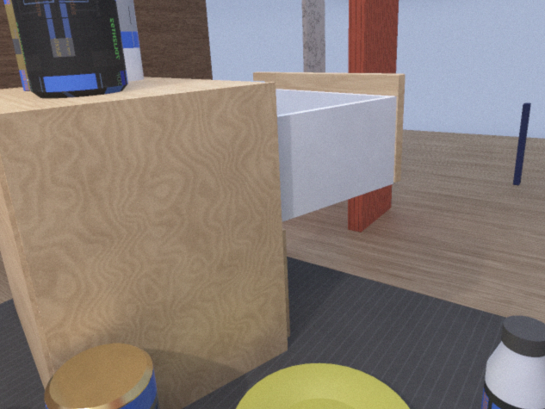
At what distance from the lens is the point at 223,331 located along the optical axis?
17.03 inches

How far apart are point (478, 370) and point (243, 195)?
300 millimetres

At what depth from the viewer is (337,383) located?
0.432 m

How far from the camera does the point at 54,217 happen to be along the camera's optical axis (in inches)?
12.15

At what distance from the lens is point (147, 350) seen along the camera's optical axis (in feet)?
1.260

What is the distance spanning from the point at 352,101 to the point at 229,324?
0.324 m

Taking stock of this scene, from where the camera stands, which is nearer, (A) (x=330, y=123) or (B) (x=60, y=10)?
(B) (x=60, y=10)

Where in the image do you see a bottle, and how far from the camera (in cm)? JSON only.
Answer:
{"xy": [518, 387], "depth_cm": 31.2}

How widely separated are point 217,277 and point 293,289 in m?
0.227

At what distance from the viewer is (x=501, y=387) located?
1.050 feet

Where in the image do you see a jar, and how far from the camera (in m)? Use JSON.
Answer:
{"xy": [65, 12], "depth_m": 0.337}

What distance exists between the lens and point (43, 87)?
0.357m

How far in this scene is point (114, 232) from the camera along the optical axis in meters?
0.339

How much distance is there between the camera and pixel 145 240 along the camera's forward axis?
0.357m

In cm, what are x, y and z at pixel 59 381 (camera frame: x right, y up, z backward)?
(-15.0, -12.4, -30.8)

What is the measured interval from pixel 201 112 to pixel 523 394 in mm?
315

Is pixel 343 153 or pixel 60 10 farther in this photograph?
pixel 343 153

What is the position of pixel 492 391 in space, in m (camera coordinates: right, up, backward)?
(0.161, -0.137, -0.329)
